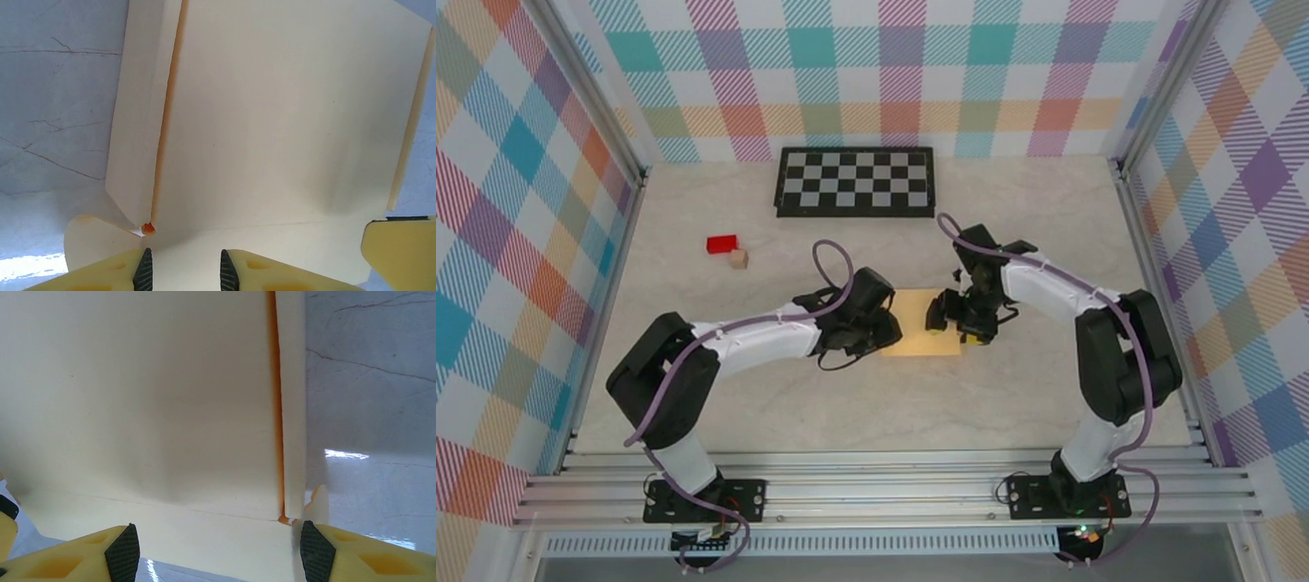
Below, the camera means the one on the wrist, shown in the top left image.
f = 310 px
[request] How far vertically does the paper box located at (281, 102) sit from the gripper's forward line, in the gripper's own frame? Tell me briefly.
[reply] Looks like 3.6 cm up.
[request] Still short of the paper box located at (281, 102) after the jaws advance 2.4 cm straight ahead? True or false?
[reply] true
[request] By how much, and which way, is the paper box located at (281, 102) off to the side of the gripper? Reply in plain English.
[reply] For the paper box located at (281, 102): 3.8 cm to the right.
